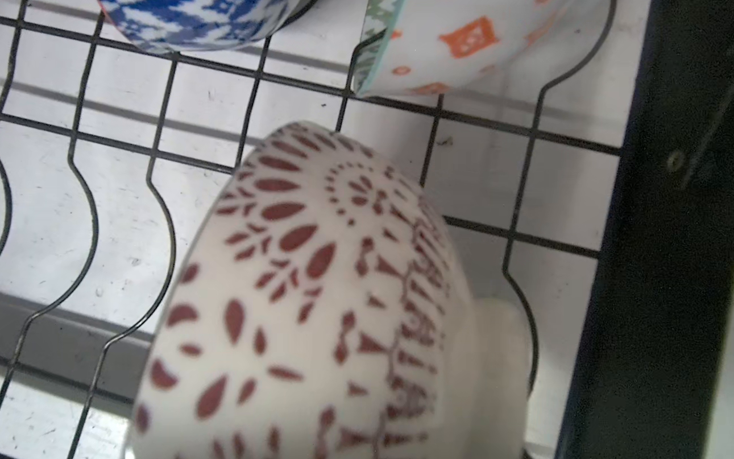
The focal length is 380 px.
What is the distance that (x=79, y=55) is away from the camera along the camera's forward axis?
0.163 m

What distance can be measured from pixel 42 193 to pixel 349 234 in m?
0.177

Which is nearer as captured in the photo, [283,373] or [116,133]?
[283,373]

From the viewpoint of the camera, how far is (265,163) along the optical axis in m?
0.068

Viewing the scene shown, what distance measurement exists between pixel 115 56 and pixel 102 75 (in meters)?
0.010

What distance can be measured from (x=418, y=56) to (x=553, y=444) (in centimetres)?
15.4

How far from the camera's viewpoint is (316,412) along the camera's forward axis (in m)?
0.053

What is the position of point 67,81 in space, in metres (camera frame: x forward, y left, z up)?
(0.163, 0.136, 0.063)

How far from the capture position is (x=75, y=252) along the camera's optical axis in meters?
0.163

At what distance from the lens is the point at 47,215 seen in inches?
6.45

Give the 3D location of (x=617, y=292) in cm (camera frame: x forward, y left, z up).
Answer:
(13.6, -8.4, -2.0)

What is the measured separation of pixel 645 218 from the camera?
0.128m

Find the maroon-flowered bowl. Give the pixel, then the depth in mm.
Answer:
(289,351), 54 mm

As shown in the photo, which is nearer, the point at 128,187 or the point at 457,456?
the point at 457,456

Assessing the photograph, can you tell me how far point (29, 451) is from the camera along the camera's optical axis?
6.47 inches

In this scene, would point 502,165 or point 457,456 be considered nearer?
point 457,456

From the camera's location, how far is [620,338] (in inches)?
5.16

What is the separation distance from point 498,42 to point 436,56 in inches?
0.60
